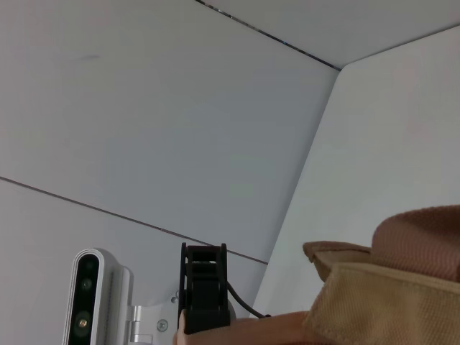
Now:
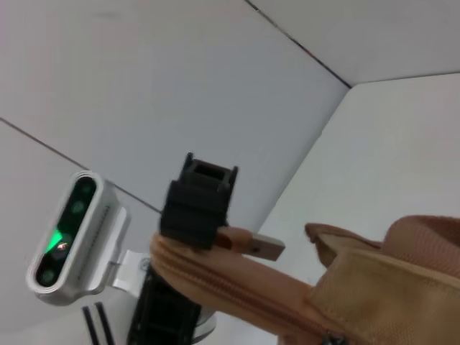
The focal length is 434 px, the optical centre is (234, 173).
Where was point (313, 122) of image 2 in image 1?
[310, 113]
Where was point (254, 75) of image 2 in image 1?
[242, 81]
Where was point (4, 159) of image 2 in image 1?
[19, 217]
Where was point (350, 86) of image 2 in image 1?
[339, 69]
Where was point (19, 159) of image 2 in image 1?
[33, 214]
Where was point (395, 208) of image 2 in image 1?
[407, 183]
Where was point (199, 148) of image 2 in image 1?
[203, 164]
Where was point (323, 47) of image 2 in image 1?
[302, 37]
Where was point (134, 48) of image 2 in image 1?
[119, 82]
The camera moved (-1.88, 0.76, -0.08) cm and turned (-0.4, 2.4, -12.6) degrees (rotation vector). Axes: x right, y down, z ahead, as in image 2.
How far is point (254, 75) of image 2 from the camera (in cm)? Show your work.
Same point in image 1: (242, 81)
Lens distortion: small
Corrected for the turn = (242, 81) rotated by (0.4, -2.4, 12.6) degrees = (244, 80)
Disparity in x = 244 - 254 = -10 px
Pixels from centre = 244 - 234 = 10 px
Depth = (focal length * move right - pixels from centre * move ahead) / disparity = (434 * (-1.88) - 10 * (-0.08)) / (-10) = (-815.92 - (-0.8)) / (-10) = -815.12 / (-10) = 81.5 cm
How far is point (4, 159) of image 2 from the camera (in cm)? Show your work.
Same point in image 1: (19, 217)
Lens distortion: small
Corrected for the turn = (19, 217) rotated by (0.4, -2.4, 12.6) degrees = (-8, 164)
Disparity in x = -8 - 4 = -12 px
Pixels from centre = -8 - 234 = -242 px
Depth = (focal length * move right - pixels from centre * move ahead) / disparity = (434 * (-1.88) - (-242) * (-0.08)) / (-12) = (-815.92 - 19.36) / (-12) = -835.28 / (-12) = 69.6 cm
